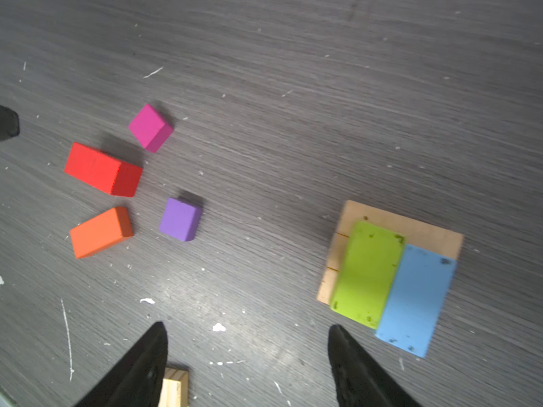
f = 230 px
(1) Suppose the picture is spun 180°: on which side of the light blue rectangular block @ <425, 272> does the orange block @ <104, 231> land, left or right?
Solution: right
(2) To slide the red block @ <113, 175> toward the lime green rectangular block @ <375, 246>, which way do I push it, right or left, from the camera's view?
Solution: right
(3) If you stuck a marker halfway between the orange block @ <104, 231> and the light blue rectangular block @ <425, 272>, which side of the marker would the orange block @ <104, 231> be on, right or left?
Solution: left
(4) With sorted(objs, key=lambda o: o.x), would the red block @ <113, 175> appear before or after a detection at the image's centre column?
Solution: before
